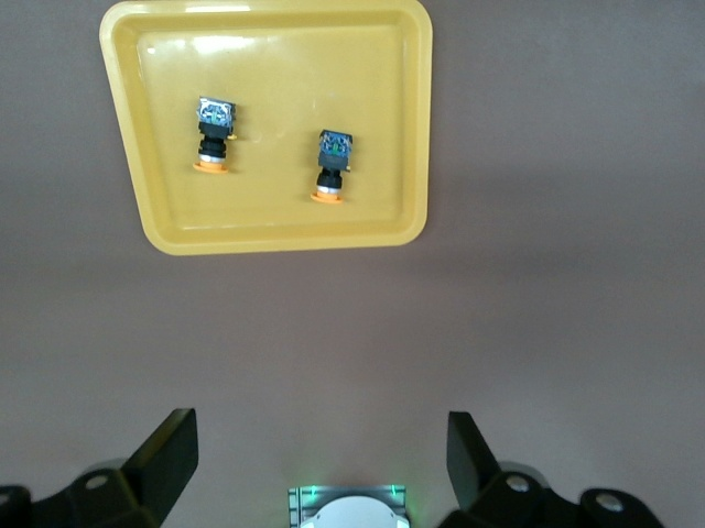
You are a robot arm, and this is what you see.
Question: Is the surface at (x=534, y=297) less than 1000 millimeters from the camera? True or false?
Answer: true

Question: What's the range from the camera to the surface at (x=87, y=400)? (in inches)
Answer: around 24 inches

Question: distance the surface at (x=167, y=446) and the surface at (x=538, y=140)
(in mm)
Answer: around 512 millimeters

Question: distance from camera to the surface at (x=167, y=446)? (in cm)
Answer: around 13 centimeters

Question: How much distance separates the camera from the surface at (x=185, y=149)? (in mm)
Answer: around 490 millimeters

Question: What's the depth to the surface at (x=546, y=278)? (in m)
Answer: around 0.58 meters

